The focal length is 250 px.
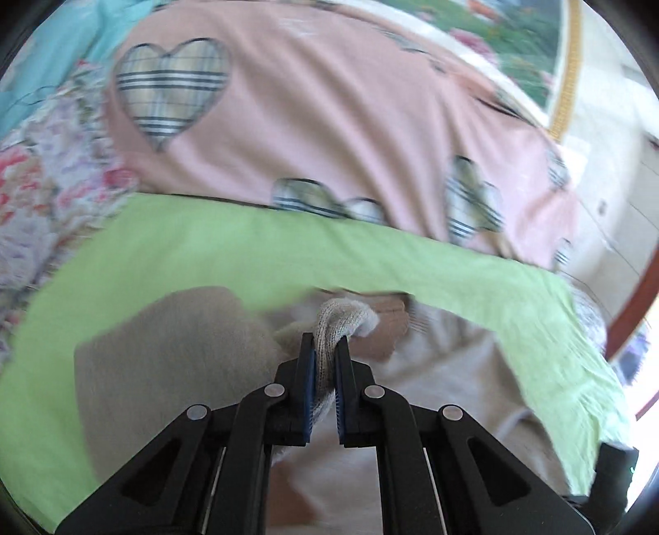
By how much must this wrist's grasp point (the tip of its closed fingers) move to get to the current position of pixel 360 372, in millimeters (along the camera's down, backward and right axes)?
(2, 38, 14)

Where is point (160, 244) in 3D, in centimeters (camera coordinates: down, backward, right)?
(-4.4, -29.3, -22.4)

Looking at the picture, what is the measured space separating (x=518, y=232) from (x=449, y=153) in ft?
1.127

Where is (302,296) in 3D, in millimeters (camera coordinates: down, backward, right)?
(24, -303, -27)

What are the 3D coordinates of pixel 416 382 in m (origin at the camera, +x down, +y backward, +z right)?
(0.126, -0.272, 0.110)

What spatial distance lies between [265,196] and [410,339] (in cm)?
32.1

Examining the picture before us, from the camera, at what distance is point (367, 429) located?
2.56 inches

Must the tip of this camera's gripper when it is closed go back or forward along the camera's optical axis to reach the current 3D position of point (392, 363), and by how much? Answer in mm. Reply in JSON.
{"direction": "forward", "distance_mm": 158}

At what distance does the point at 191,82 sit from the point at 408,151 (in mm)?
372

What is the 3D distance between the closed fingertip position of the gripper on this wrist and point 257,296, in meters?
0.188

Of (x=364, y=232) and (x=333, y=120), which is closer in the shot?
(x=333, y=120)

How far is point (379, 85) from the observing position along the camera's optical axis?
0.994 ft

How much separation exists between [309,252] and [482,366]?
0.317 m

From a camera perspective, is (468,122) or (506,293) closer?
(468,122)

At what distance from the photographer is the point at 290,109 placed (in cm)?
29.7

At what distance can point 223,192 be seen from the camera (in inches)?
14.61

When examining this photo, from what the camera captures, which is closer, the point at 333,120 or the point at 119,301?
the point at 119,301

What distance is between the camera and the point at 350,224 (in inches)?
17.47

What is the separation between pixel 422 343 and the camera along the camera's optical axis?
326 millimetres

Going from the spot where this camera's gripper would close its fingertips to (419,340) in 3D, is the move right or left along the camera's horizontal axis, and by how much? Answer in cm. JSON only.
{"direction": "right", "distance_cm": 13.3}

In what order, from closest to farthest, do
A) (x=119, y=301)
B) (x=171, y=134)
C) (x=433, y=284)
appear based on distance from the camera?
(x=119, y=301)
(x=171, y=134)
(x=433, y=284)

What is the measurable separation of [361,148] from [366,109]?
2.60 inches

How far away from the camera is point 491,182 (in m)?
0.442

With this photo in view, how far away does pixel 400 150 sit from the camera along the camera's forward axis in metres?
0.375

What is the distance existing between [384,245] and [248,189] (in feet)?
0.831

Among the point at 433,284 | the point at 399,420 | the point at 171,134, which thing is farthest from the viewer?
the point at 433,284

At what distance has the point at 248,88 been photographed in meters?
0.266
